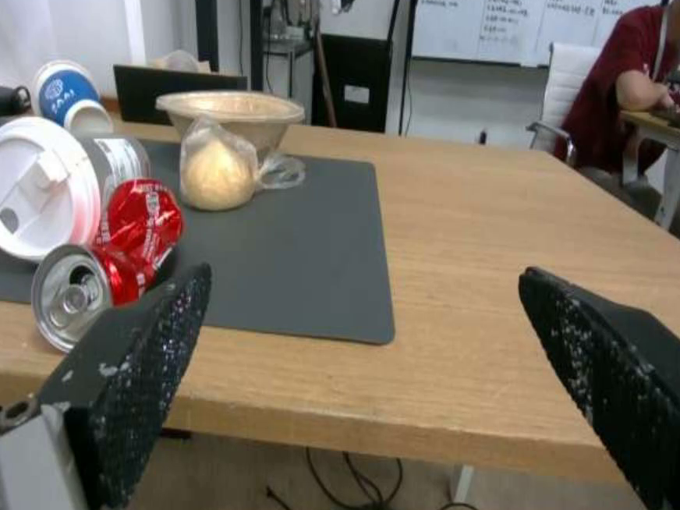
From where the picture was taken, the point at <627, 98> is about 1.32 meters away.
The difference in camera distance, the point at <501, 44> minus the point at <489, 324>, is 2.05 meters.
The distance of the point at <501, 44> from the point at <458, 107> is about 0.49 meters.
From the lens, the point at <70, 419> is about 0.06 meters away.
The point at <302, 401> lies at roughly 0.21 meters from the camera.
